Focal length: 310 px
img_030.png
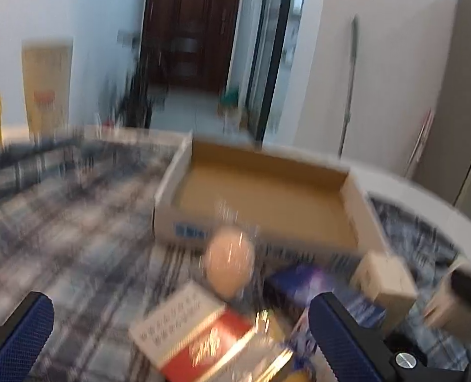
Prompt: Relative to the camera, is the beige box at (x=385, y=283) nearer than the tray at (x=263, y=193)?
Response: yes

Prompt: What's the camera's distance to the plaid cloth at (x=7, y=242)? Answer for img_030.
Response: 222 mm

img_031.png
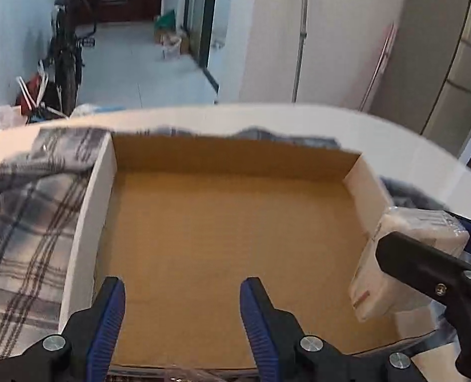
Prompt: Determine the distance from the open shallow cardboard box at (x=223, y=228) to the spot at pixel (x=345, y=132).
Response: 280 mm

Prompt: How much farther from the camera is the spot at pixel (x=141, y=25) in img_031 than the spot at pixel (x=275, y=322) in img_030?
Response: 3049 mm

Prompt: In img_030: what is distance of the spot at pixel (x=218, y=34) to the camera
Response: 3732 mm

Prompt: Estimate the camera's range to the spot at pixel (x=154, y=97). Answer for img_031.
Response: 1934 mm

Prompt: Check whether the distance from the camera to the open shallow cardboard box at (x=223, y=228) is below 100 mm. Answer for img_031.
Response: no

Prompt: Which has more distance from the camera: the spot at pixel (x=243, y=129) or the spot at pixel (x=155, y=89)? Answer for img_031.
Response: the spot at pixel (x=155, y=89)

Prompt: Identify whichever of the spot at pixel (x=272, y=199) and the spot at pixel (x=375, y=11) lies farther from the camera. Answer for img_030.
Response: the spot at pixel (x=375, y=11)

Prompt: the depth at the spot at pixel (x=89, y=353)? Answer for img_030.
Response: 166 mm

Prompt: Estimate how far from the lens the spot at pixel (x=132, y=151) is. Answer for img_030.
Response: 387 mm

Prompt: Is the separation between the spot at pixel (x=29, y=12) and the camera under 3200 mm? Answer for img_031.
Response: yes

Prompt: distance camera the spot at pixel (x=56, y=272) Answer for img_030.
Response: 218 mm

